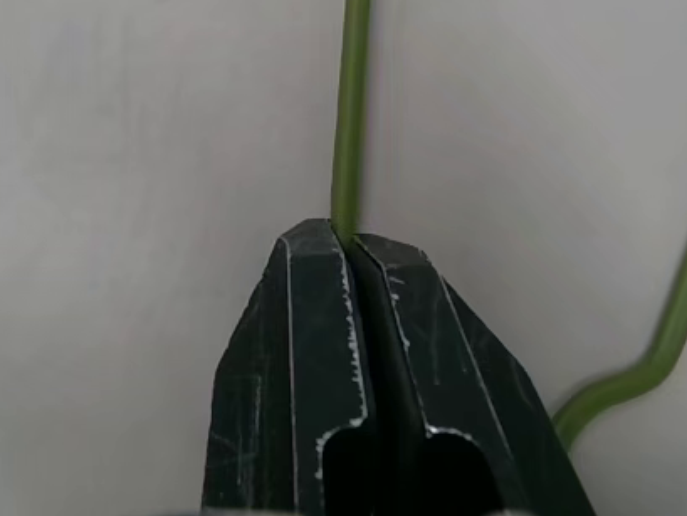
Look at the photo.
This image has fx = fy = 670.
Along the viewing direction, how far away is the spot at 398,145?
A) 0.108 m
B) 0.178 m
A
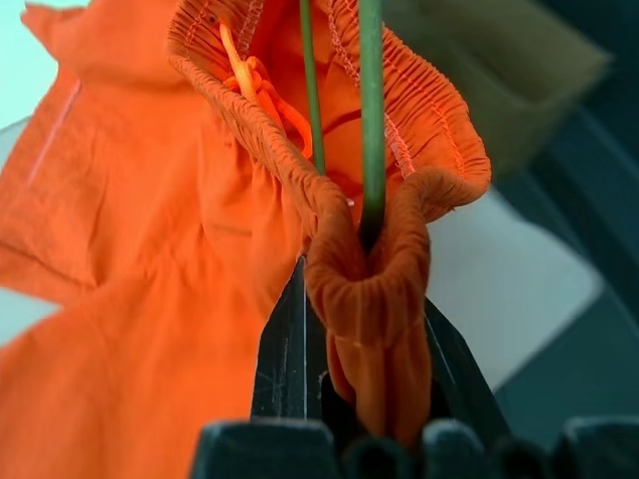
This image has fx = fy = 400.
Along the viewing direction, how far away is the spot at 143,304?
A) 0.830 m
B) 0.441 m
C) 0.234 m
C
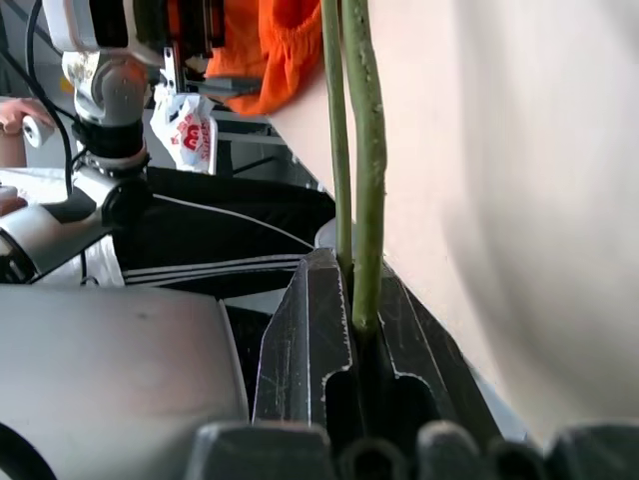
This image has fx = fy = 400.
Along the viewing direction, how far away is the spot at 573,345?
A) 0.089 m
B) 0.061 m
A
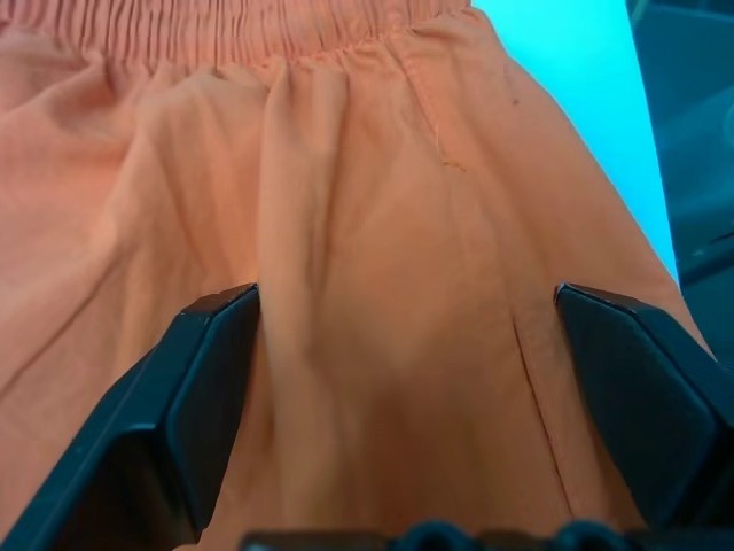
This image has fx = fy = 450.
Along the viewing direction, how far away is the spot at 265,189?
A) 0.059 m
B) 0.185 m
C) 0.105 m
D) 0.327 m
C
